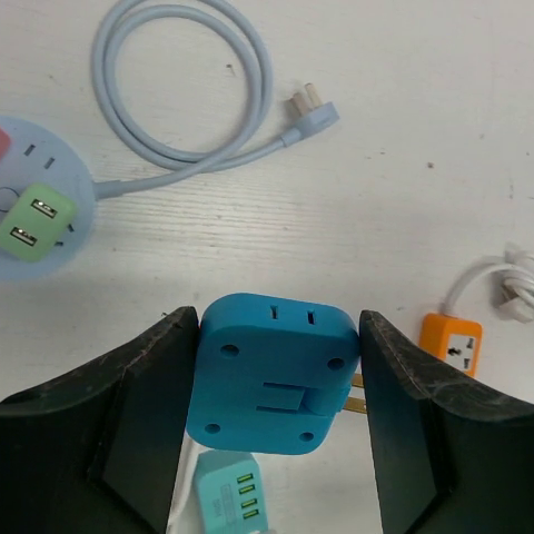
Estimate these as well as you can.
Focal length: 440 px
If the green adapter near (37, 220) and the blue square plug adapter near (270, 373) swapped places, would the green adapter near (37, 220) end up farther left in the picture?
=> no
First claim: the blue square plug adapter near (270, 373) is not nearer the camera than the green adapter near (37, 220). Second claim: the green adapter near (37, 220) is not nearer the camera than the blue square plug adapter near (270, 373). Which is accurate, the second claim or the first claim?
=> the second claim
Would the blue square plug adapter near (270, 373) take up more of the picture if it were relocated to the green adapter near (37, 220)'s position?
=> no
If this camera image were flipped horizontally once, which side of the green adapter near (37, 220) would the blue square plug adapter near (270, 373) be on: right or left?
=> left
